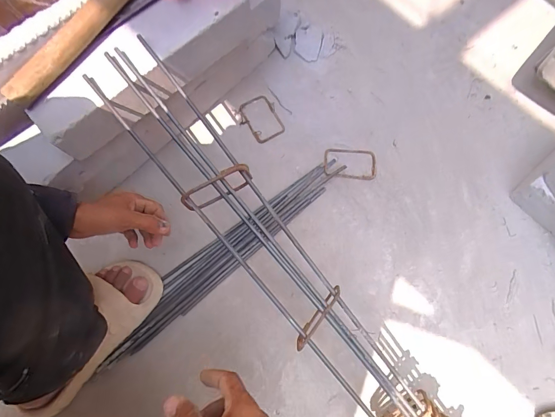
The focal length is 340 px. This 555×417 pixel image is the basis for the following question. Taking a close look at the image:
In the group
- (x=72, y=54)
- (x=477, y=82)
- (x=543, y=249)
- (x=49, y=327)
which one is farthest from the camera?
(x=477, y=82)

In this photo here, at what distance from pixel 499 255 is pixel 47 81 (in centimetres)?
77.6

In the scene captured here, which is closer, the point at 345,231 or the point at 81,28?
the point at 81,28

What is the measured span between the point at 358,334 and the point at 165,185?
1.440 ft

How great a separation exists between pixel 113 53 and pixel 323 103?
1.298ft

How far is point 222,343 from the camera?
59.0cm

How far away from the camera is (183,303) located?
605 millimetres

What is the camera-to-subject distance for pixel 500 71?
69.1cm

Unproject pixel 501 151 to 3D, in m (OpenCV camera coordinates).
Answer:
(0.426, -0.108, 0.642)

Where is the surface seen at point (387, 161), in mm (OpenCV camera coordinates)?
(216, -92, 661)

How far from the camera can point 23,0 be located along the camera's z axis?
0.704 m

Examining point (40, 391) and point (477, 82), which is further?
point (477, 82)

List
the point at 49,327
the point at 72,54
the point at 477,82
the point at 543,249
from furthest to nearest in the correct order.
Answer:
the point at 477,82 > the point at 543,249 > the point at 72,54 > the point at 49,327

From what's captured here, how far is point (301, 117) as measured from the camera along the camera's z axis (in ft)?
2.316

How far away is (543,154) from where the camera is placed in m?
0.630

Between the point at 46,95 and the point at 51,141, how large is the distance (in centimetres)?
6.6

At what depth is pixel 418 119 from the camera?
0.676 m

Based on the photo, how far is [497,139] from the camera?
64.9 centimetres

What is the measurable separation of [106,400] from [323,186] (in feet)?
1.751

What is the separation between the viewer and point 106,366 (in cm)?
58.1

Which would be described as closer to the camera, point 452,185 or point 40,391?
point 40,391

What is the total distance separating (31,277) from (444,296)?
1.997 feet

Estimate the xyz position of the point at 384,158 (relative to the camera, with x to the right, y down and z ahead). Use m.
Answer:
(0.210, -0.098, 0.662)
